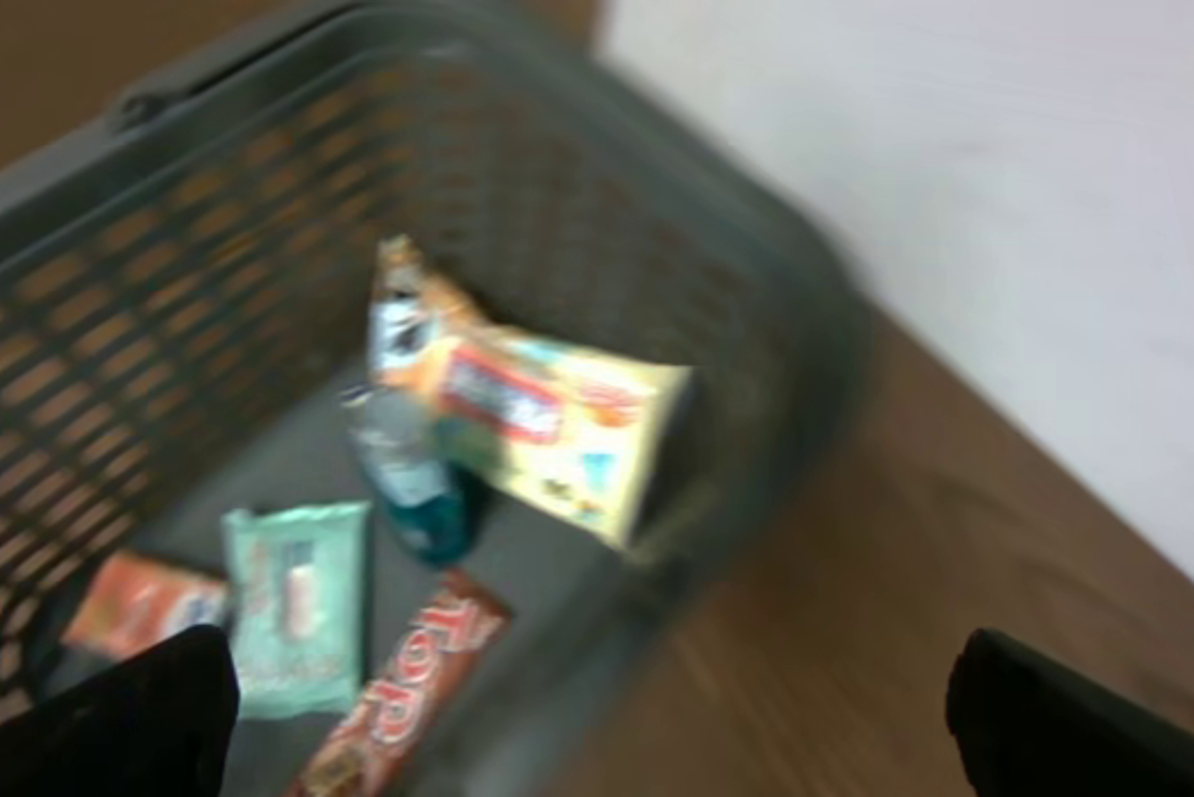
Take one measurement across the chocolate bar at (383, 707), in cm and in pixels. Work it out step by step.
True size ≈ 4.2 cm
Edges: (363, 692), (421, 736)
Size in pixels = √((421 - 363)² + (736 - 692)²) = 73 px
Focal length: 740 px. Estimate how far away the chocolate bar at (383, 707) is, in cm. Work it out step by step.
Distance = focal length × true size / size in pixels = 740 × 4.2 / 73 = 42.6 cm
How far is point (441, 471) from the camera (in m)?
0.393
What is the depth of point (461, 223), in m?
0.463
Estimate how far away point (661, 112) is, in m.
0.331
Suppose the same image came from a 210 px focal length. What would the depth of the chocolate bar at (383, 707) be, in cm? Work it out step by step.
Distance = focal length × true size / size in pixels = 210 × 4.2 / 73 = 12.1 cm
